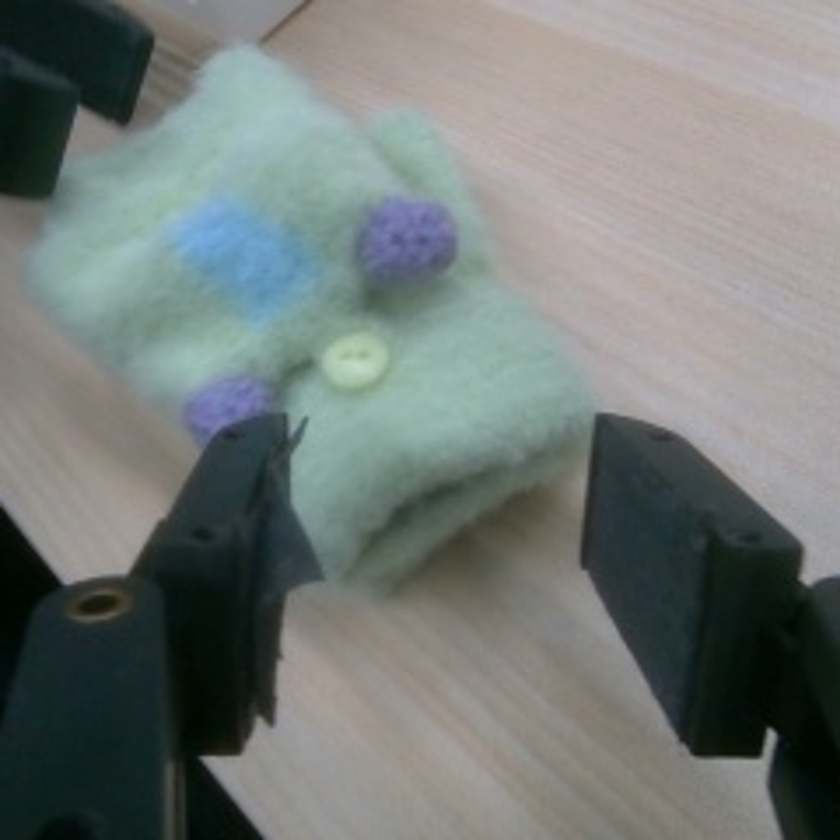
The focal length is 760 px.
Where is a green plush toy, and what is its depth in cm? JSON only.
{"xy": [260, 260], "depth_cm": 13.4}
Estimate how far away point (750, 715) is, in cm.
7.4
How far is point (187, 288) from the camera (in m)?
0.135
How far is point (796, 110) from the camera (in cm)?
17.2
